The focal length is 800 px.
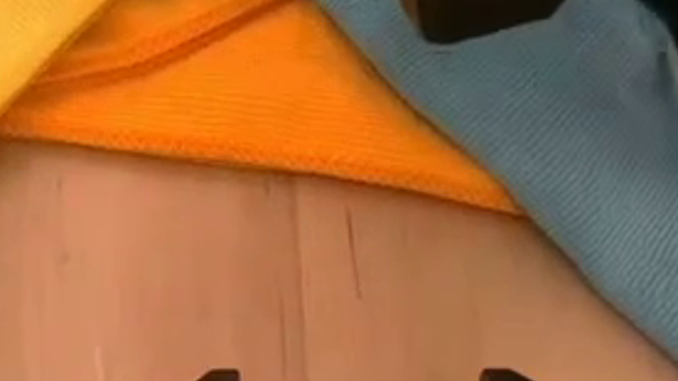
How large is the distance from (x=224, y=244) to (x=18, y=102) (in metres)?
0.067

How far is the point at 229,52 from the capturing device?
9.07 inches

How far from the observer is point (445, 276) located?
8.44 inches

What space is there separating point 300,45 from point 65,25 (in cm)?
6.5

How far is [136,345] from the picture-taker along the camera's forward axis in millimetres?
189

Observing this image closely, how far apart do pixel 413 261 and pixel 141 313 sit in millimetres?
72

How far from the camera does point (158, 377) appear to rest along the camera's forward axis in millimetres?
187

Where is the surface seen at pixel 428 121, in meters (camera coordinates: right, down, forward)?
(0.025, -0.019, 0.230)

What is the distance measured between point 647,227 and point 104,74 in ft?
0.506

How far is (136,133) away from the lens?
0.212 meters

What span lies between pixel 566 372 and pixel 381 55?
9.9 cm

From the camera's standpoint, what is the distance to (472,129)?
0.221 meters

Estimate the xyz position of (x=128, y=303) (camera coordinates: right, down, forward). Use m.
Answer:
(-0.052, 0.028, 0.194)

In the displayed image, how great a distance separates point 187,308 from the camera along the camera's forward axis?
0.644 ft

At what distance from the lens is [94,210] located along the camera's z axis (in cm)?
20.5

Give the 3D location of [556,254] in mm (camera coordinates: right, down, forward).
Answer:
(60, 18, 224)

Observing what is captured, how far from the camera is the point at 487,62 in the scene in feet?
0.763
